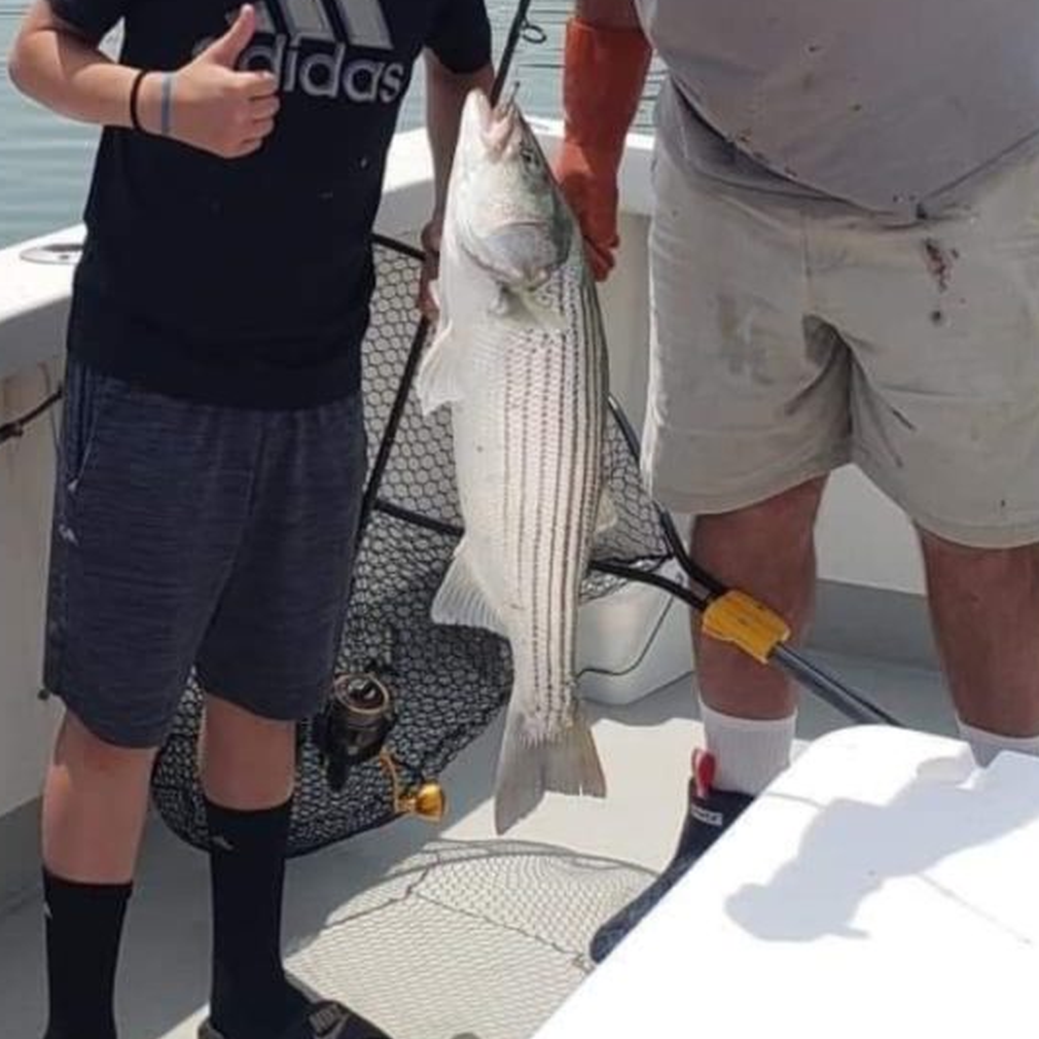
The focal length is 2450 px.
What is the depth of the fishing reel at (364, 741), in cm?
322.1
